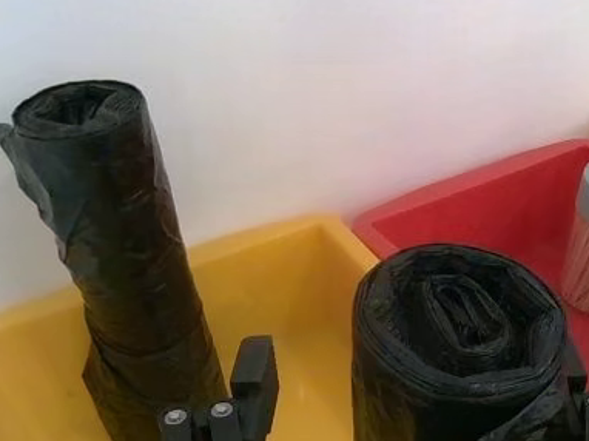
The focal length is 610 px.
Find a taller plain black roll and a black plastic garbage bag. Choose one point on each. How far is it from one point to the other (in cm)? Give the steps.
Taller plain black roll: pixel (458, 381), depth ≈ 12.1 cm
Black plastic garbage bag: pixel (82, 148), depth ≈ 19.5 cm
Gap across the image ≈ 13.1 cm
Depth gap = 19.5 - 12.1 = 7.4 cm
Distance = √(gap across the image² + depth gap²) = √(13.1² + 7.4²) = 15.0 cm
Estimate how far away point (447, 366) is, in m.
0.128
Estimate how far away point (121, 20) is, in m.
0.228
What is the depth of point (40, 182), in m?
0.203
